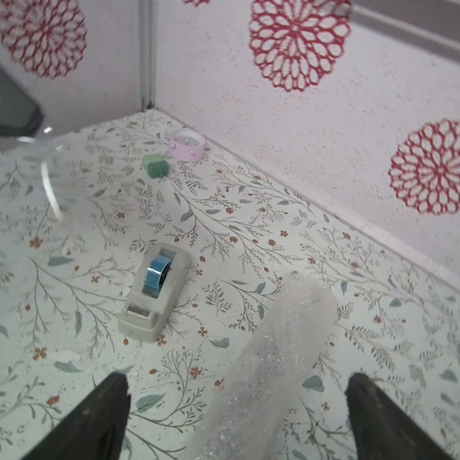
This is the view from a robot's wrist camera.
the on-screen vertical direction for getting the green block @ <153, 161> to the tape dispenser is down
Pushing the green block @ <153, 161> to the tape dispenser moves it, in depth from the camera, closer
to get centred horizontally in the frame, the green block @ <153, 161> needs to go right.
